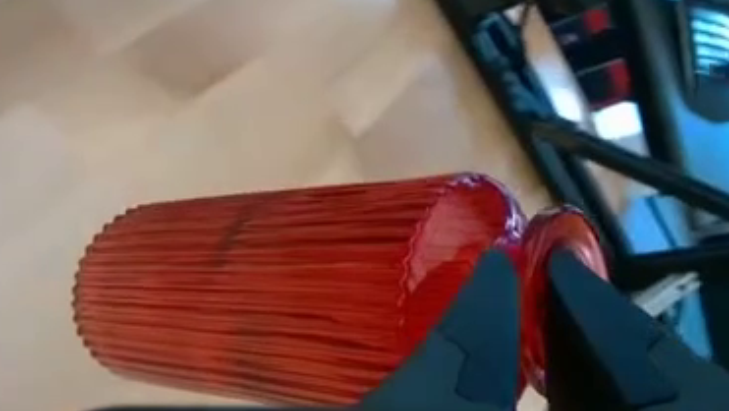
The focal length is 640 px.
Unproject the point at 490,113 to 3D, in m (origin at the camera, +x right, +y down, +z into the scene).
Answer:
(0.129, -0.094, 0.635)

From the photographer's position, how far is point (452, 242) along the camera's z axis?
0.119 meters

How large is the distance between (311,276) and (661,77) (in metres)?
0.838

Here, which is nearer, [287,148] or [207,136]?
[207,136]

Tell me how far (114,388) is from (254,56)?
22.5 cm

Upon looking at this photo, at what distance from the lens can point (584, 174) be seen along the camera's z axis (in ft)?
2.329

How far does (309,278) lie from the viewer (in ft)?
0.423

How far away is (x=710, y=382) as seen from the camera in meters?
0.059

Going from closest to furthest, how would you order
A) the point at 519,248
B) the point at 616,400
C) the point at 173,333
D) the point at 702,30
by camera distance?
the point at 616,400 → the point at 519,248 → the point at 173,333 → the point at 702,30

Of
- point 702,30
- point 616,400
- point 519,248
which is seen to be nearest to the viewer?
point 616,400

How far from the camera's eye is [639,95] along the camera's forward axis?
0.844 metres

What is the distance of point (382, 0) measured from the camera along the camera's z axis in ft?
1.816

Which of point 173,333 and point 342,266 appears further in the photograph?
point 173,333

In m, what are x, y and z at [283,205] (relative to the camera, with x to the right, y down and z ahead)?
(-0.018, 0.000, 0.150)

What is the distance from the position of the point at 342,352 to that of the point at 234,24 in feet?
1.202

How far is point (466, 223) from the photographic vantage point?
119 millimetres

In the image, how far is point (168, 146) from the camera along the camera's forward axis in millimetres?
397

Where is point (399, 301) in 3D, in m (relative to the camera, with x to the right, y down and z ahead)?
(0.007, 0.017, 0.113)

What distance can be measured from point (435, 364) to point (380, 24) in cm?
50.9

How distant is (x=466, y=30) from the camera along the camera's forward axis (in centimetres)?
61.1

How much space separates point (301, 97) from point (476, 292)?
0.403 metres

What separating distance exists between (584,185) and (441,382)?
0.695 metres
